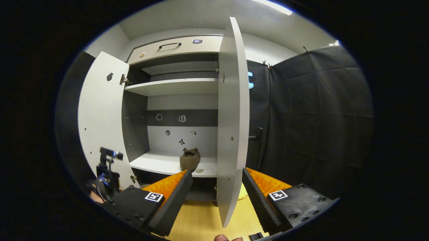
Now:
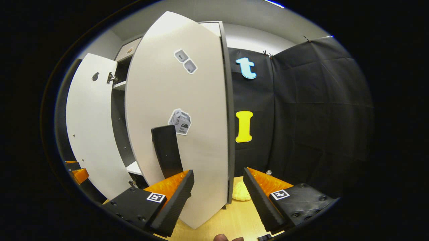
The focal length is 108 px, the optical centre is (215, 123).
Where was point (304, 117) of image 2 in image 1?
[295, 125]
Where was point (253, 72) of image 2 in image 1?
[251, 82]
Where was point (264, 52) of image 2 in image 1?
[263, 62]
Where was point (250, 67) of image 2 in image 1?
[249, 77]
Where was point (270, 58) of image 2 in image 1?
[269, 68]
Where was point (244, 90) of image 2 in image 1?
hidden
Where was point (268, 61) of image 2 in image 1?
[266, 71]
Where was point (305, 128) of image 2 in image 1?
[296, 136]
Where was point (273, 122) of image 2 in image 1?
[267, 129]
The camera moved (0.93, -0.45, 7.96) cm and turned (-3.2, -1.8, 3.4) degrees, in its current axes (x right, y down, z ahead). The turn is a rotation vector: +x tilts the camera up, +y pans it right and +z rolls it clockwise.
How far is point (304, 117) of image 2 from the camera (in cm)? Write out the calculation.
In image 1: (295, 125)
Lens distortion: too large to triangulate
Depth ≈ 64.9 cm
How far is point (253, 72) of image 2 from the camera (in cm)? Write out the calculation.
In image 1: (251, 82)
Lens distortion: too large to triangulate
Depth ≈ 94.2 cm
